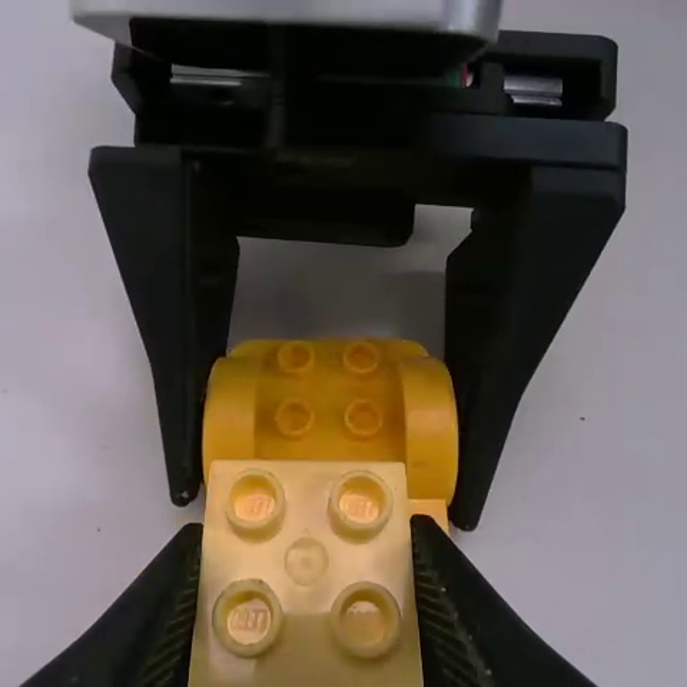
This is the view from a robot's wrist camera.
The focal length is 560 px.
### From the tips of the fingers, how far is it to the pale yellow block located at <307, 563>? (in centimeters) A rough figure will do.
1

